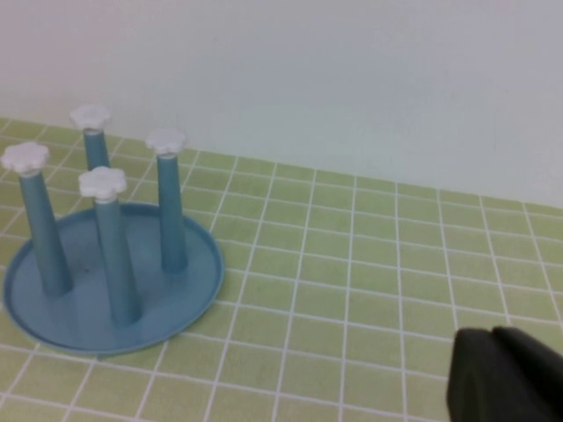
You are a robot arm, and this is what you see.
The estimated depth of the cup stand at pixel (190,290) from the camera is 47 cm.
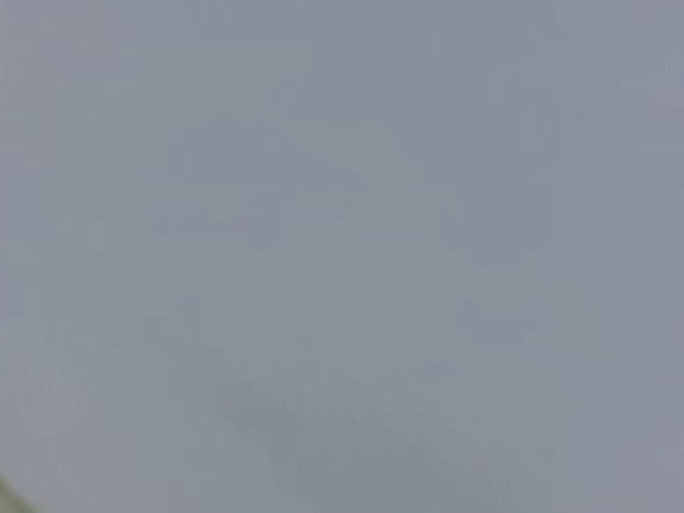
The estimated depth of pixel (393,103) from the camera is 39 cm.
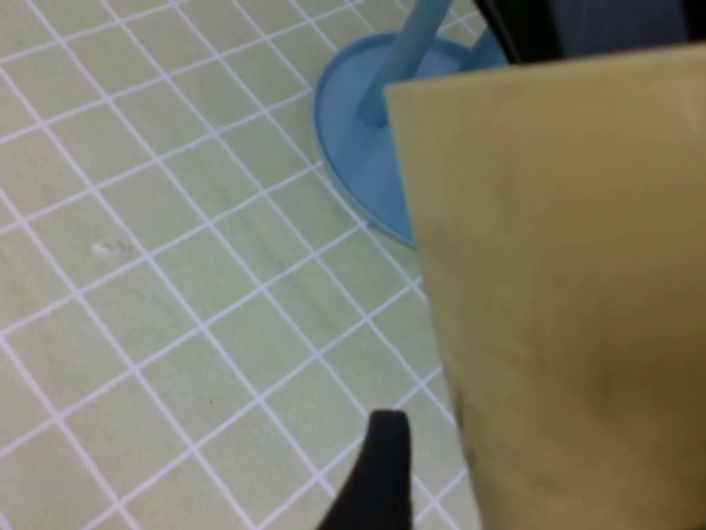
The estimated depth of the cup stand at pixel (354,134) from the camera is 39 cm.
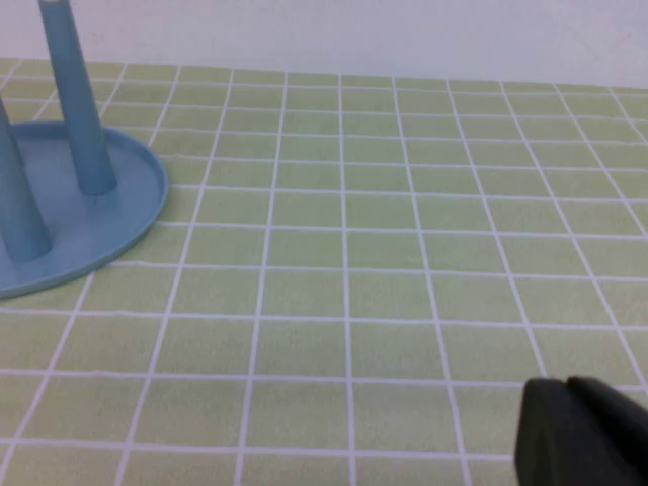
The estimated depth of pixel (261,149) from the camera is 45 cm.
